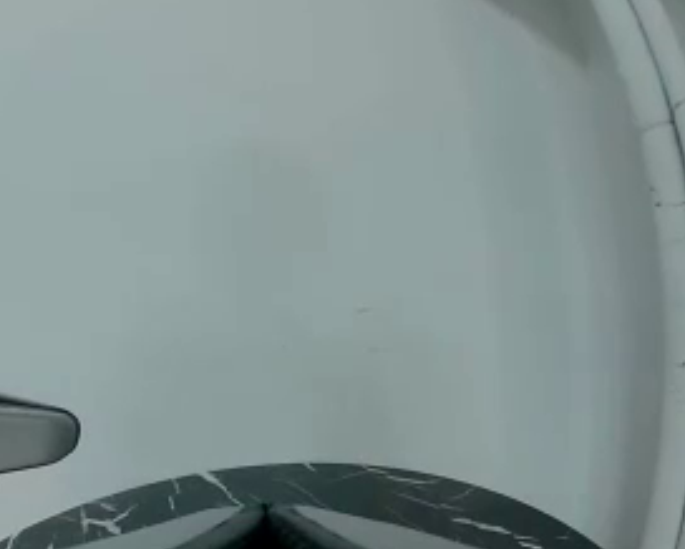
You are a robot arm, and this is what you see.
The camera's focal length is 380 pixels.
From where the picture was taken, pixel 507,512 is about 43.6cm away.
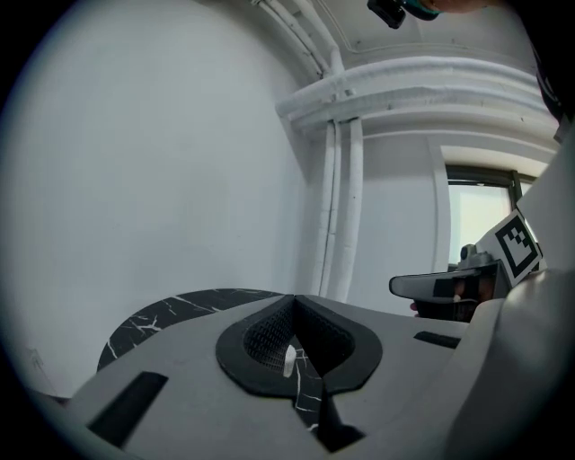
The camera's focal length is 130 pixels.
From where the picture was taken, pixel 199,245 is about 56.2cm away.
